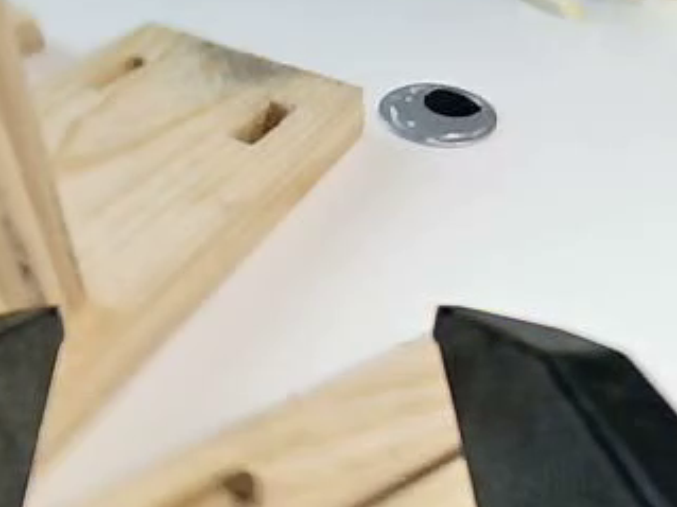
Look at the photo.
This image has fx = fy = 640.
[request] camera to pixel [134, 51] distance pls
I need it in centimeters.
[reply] 32.9
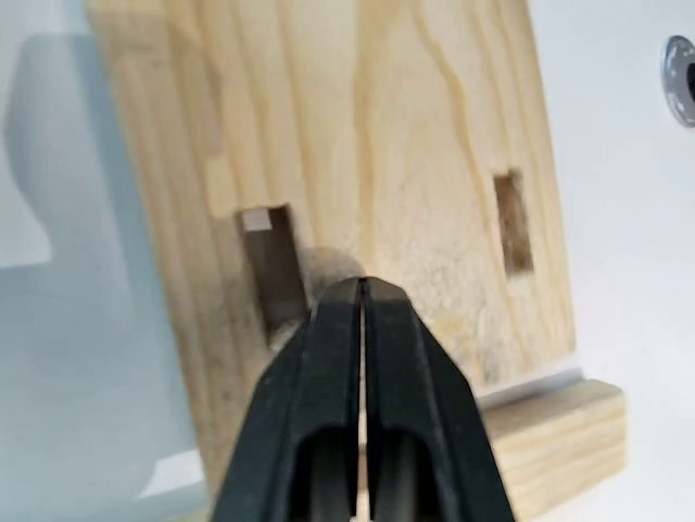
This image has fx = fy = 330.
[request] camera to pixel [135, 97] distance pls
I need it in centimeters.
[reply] 8.5
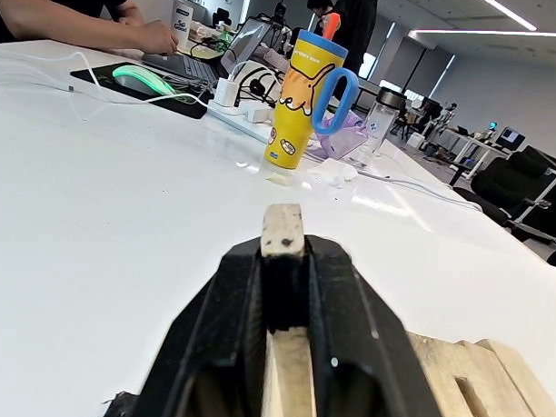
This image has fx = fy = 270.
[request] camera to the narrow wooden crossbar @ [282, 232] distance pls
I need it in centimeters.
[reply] 8.1
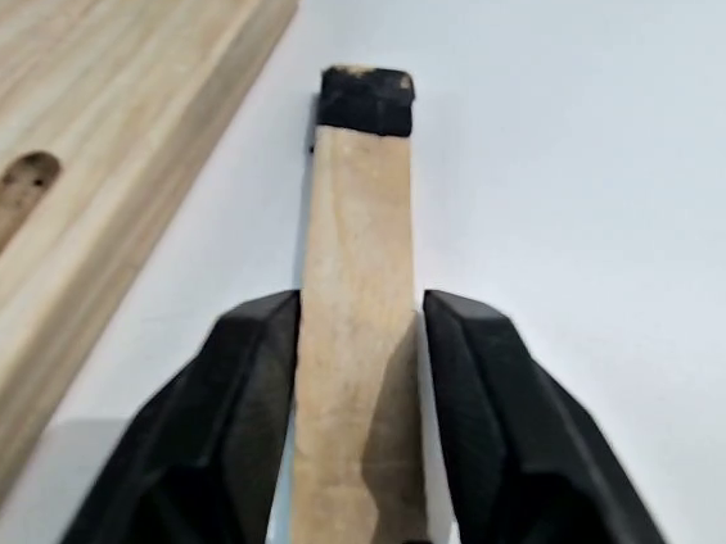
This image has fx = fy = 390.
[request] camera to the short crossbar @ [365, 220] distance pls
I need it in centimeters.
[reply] 10.4
